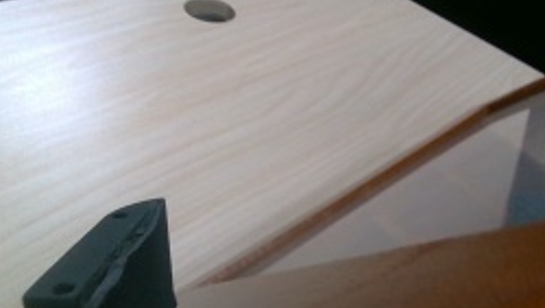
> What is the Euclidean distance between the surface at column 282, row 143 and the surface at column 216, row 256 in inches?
4
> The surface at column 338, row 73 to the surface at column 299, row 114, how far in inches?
3
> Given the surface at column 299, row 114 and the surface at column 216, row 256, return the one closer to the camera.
surface at column 216, row 256
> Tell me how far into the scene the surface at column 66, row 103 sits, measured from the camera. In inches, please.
13
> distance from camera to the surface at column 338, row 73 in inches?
17
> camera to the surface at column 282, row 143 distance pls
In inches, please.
14
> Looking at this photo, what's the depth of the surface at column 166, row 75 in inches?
15
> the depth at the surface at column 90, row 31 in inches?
16
